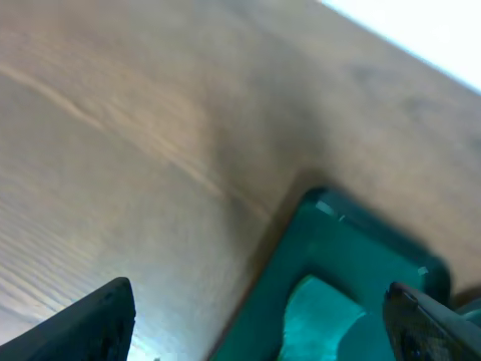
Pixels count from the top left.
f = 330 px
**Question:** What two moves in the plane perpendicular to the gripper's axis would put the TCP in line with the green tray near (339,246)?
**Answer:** right by 0.090 m; down by 0.157 m

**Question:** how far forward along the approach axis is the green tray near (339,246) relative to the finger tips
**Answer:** around 0.229 m

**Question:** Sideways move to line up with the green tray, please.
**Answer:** right by 0.090 m

